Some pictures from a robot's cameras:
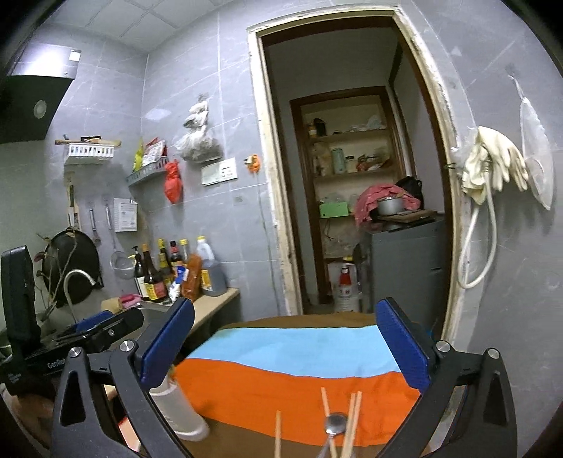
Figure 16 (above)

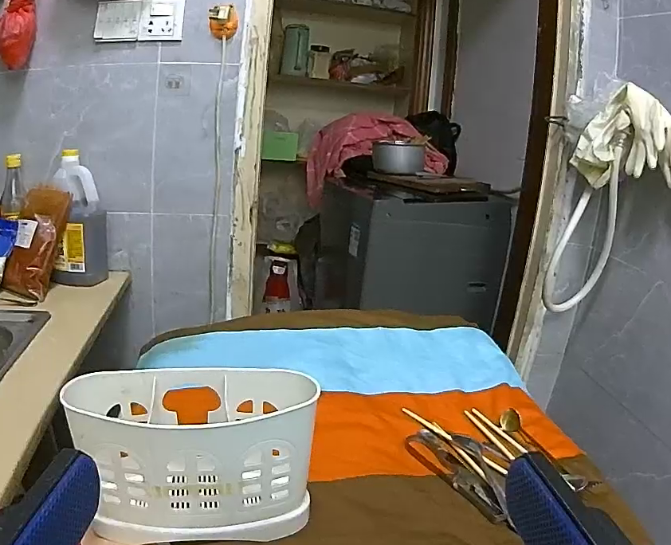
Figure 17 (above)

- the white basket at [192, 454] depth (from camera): 30.4 cm
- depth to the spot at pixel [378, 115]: 201.2 cm
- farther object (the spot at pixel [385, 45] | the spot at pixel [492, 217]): The spot at pixel [385, 45]
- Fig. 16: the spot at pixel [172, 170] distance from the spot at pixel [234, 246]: 45.6 cm
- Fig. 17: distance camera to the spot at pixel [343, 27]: 215.6 cm
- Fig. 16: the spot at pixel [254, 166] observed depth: 78.3 cm
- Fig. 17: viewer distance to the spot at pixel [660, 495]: 79.0 cm
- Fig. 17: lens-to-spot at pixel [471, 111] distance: 187.0 cm
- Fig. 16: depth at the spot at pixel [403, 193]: 146.4 cm
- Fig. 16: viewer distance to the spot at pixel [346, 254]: 197.3 cm
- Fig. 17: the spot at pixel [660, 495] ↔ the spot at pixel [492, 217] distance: 97.1 cm
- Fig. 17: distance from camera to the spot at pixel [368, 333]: 72.2 cm
